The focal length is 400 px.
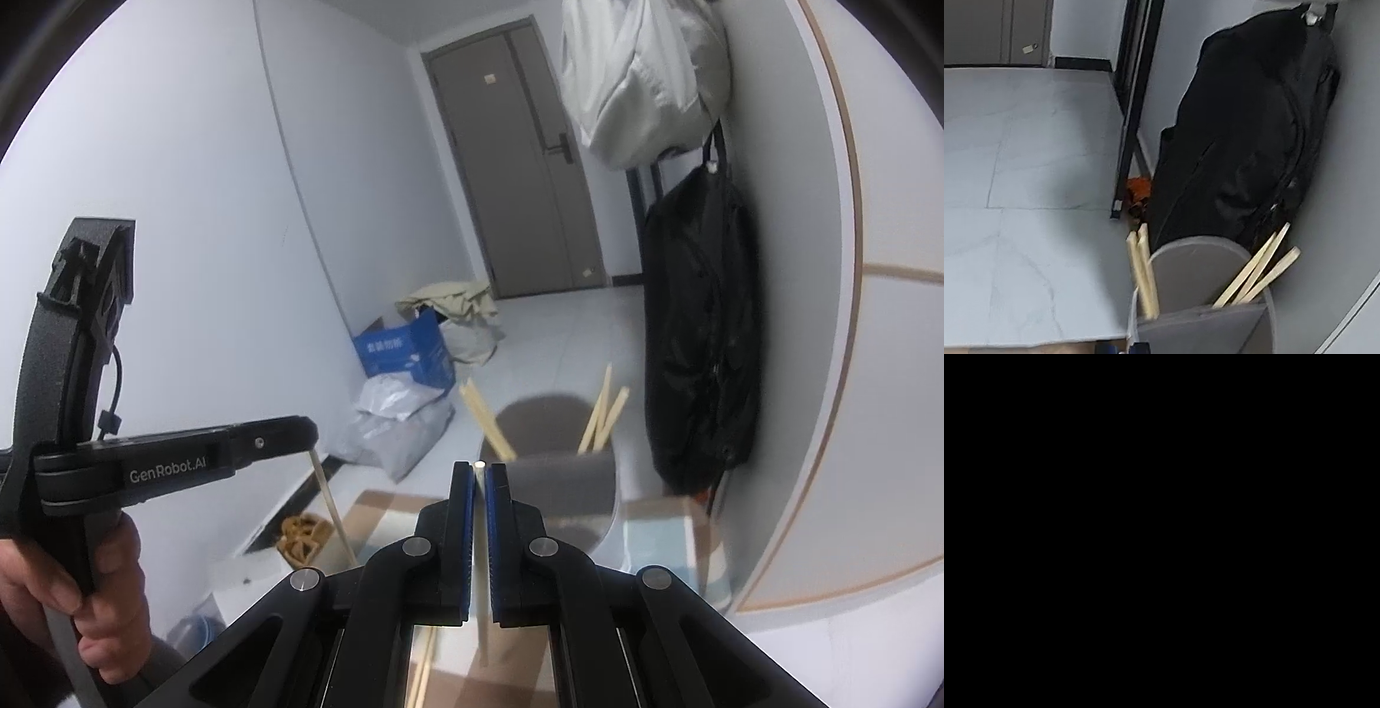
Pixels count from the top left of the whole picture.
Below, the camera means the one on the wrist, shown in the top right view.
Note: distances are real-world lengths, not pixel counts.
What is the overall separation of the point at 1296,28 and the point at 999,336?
0.81 metres

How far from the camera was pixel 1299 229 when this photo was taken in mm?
569

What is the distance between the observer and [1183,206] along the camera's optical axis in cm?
58.8

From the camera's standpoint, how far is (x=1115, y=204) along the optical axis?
1156 millimetres

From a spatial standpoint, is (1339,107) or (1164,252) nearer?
(1164,252)

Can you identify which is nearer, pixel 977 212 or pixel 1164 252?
pixel 1164 252

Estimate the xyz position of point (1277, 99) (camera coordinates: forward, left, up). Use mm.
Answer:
(452, -134, 94)

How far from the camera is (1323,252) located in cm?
51.1

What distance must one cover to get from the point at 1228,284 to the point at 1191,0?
0.93 m

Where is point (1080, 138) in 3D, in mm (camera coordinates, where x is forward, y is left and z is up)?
(1612, 324, 163)

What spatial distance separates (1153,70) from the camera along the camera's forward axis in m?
1.34

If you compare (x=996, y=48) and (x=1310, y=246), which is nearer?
(x=1310, y=246)

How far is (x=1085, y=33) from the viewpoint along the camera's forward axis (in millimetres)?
2269

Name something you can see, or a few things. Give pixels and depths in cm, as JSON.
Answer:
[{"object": "floor", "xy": [1002, 217], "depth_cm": 111.2}, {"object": "smooth grey plastic holder", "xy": [1204, 328], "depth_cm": 27.4}, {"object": "chopsticks", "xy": [1257, 270], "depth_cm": 29.0}]

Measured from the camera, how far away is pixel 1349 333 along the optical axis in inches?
18.91

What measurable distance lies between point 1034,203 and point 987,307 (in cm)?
42.4

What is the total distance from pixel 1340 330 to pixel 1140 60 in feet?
2.40

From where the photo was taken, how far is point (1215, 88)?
538mm
